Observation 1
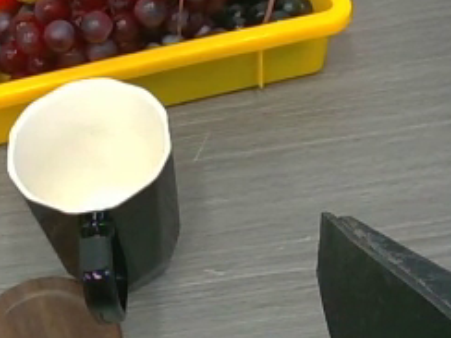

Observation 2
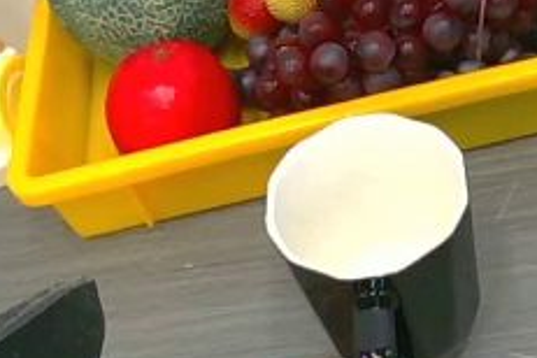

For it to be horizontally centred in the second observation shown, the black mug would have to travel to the left.
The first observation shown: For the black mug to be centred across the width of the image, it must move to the right.
